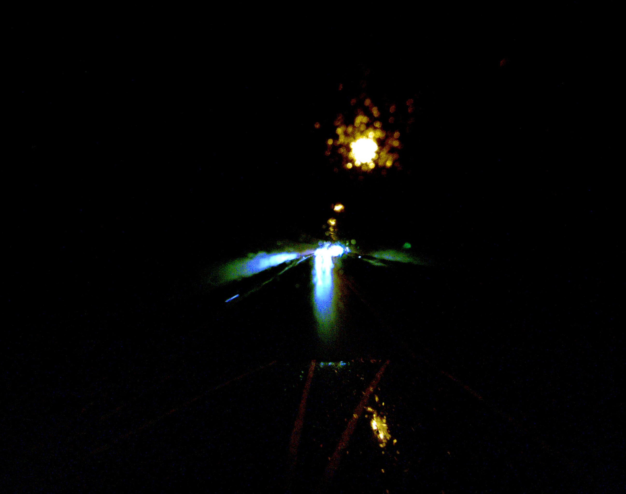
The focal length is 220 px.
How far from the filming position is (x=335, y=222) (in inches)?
1207

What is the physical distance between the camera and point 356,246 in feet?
151

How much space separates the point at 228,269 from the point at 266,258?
634 cm

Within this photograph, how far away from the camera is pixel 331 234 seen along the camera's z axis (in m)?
59.3

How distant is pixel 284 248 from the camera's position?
23552mm

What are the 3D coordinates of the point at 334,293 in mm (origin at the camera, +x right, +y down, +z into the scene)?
(751, 1595, 7969)

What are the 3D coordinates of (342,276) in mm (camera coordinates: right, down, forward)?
(1572, 1508, 12437)

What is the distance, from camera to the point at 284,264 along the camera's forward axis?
21.1 meters

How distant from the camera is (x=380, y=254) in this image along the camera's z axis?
2377 cm

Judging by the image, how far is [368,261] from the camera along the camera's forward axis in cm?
2249

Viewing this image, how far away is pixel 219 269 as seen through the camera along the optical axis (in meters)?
8.38

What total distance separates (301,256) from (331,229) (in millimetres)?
9427

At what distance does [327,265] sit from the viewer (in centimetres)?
1903

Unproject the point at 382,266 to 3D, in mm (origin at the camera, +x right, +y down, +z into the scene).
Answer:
(5375, 1348, 17310)
